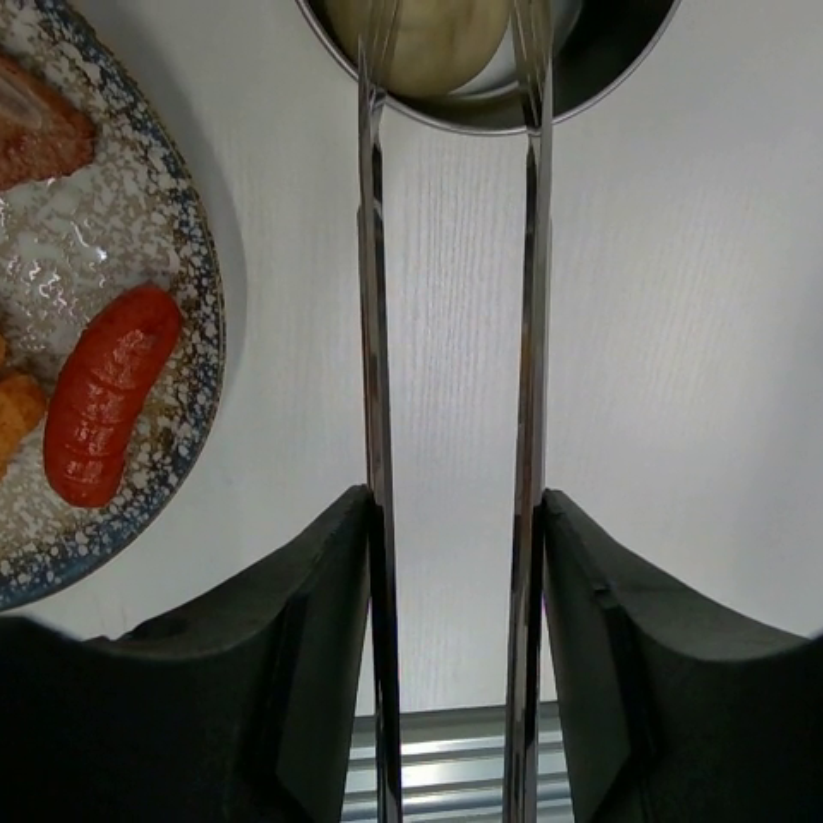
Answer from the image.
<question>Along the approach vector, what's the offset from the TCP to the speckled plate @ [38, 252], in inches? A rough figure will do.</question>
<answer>4 inches from the fingertips.</answer>
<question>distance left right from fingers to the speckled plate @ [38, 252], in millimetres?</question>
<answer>Close to 150 millimetres to the left.</answer>
